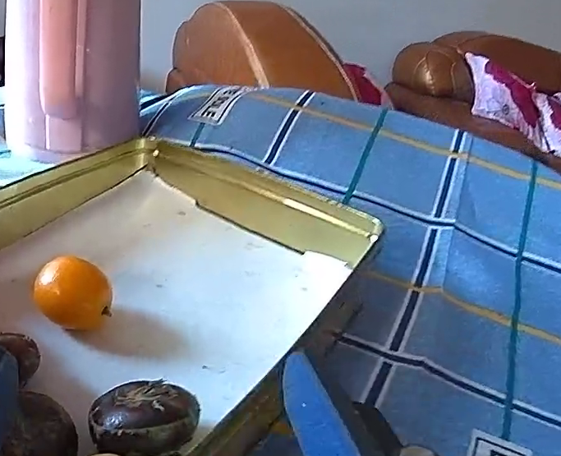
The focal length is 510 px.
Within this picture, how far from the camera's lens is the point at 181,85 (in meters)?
1.952

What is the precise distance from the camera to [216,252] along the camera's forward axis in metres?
0.324

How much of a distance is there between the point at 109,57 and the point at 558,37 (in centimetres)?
339.1

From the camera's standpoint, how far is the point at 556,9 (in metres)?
2.761

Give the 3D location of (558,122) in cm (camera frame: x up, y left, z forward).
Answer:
(51.4, -147.4, 229.3)

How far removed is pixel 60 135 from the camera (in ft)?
1.338

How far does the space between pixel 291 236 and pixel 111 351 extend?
15.0 cm

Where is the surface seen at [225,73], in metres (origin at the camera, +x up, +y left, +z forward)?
(0.463, 0.153, 1.464)

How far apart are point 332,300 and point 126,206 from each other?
185mm

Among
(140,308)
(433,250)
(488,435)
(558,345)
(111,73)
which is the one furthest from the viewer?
(111,73)

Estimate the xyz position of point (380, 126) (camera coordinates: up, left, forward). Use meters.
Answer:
(0.092, -0.096, 0.460)

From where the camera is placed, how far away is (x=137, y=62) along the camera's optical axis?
447mm

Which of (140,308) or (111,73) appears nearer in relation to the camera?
(140,308)

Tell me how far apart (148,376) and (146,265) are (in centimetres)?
9.1

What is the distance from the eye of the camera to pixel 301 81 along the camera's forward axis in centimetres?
127.0

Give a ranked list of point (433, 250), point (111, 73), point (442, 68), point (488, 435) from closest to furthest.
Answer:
point (488, 435), point (433, 250), point (111, 73), point (442, 68)

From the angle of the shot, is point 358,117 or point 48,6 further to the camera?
point 358,117

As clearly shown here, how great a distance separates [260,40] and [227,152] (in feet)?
3.210

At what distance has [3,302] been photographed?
0.241 metres

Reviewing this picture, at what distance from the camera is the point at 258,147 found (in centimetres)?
45.1

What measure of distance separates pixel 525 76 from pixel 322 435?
117.87 inches

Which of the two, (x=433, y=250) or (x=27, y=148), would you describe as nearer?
(x=433, y=250)

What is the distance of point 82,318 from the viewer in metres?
0.229
